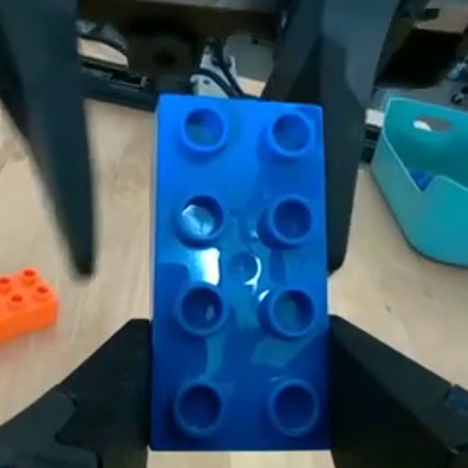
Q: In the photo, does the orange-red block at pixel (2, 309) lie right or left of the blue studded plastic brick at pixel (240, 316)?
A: Left.
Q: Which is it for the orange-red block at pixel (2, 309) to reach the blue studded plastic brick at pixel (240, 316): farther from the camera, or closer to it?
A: Closer.
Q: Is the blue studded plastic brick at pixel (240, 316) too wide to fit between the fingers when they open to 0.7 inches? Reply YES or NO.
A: YES.
